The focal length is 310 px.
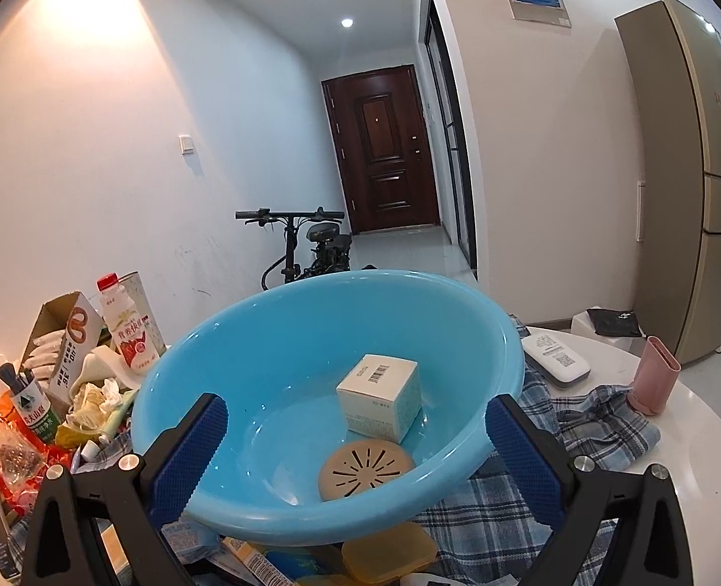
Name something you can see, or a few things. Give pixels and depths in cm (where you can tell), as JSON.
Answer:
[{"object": "round white table", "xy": [702, 451]}, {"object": "white box", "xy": [380, 397], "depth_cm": 24.7}, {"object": "round disc", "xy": [365, 471], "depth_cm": 21.7}, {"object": "blue basin", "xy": [276, 369], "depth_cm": 33.8}]

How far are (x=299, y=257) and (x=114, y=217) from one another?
151.6 cm

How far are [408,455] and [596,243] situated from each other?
5.158 ft

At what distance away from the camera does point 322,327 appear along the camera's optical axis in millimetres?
353

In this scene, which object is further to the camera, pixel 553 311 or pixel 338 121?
pixel 338 121

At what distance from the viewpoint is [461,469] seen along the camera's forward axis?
0.362ft

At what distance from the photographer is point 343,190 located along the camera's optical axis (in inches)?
151.64

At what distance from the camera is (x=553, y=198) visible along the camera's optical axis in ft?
3.915

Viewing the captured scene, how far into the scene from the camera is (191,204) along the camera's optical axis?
3.875 ft

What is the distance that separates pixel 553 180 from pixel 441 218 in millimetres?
2614

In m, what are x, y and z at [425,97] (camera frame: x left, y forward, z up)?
(-0.725, 2.955, 2.194)

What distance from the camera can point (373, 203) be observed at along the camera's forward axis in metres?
3.852

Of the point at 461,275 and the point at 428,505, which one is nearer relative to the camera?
the point at 428,505

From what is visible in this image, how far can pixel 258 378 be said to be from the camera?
12.74 inches

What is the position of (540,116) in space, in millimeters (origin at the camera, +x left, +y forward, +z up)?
(-797, 1049, 789)

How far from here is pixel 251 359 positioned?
0.322 metres

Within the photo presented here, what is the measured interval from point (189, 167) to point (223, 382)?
1.242 metres

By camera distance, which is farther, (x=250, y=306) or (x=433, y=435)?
(x=250, y=306)
